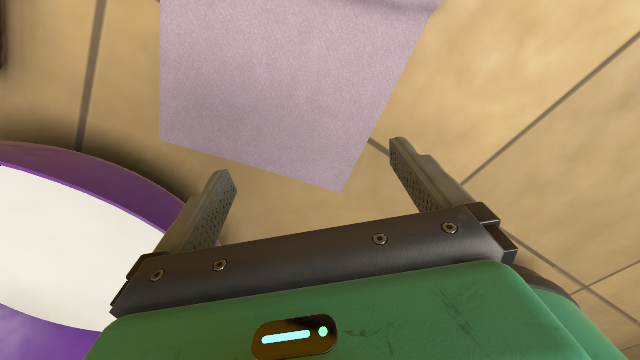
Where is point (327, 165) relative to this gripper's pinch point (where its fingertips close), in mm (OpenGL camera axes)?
(19, 13, -198)

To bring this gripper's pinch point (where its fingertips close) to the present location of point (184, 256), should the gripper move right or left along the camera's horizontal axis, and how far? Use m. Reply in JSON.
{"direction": "left", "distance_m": 0.039}

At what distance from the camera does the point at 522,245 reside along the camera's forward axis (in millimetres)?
483

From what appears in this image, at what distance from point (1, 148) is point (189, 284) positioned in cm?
31.6

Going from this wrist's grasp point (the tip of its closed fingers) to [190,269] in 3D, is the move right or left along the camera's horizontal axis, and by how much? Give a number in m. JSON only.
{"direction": "left", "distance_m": 0.034}

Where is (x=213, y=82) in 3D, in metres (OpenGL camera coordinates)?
(-0.132, 0.121, -0.292)

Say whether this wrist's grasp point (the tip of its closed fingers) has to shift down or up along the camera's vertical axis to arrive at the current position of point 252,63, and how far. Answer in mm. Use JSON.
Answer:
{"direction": "up", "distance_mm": 130}

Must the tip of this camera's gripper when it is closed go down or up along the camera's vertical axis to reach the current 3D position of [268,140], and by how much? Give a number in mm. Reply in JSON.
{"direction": "up", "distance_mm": 47}

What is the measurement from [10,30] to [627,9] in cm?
68.8

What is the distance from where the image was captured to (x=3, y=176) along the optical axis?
0.274 metres

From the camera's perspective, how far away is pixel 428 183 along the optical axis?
0.360 feet

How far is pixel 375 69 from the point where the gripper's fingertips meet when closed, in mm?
195

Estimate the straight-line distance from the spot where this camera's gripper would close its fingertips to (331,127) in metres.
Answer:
0.178

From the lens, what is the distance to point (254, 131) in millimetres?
329

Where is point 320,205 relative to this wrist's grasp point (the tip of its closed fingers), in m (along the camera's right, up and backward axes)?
(0.008, -0.054, -0.242)

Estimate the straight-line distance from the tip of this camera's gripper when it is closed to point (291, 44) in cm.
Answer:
18.5

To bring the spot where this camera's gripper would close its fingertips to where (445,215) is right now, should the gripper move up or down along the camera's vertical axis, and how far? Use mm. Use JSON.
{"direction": "down", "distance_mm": 21}

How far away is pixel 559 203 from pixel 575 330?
0.203m

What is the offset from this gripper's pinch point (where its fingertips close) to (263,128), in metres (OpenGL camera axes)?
(-0.071, 0.062, -0.162)

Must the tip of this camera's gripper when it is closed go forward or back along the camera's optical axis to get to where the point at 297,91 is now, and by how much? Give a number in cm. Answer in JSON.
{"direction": "forward", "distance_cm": 13.6}
